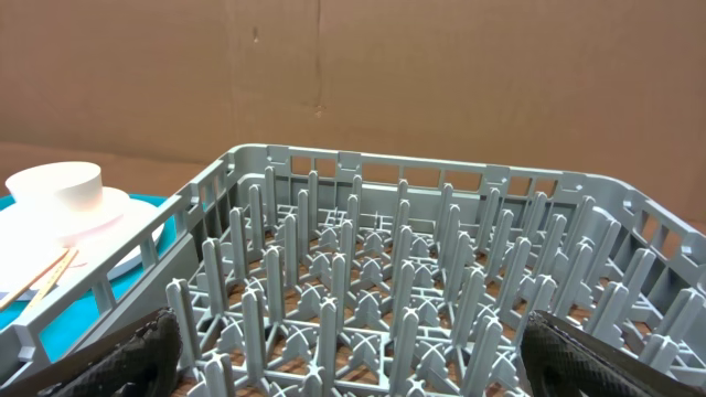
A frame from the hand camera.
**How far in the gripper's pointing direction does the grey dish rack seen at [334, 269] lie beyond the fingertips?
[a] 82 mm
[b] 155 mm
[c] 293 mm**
[b] 155 mm

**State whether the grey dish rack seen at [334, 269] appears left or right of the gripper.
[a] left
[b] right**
[a] left

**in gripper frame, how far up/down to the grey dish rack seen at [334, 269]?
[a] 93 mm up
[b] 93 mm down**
[b] 93 mm down

